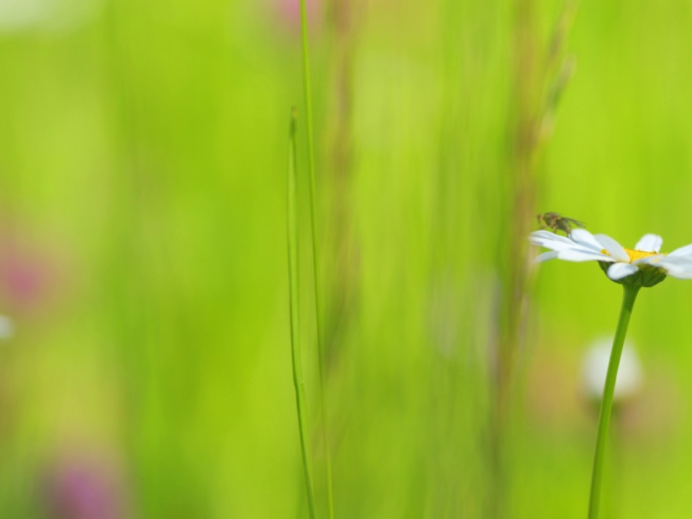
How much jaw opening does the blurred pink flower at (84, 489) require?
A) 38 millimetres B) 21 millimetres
B
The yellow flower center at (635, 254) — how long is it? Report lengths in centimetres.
1.2 centimetres.
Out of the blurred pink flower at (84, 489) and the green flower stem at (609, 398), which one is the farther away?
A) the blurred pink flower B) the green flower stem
A
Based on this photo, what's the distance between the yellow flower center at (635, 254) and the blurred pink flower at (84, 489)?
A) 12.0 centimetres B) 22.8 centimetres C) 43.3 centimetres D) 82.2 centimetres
B
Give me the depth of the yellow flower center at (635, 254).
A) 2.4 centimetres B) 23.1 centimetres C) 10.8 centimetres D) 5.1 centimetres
B
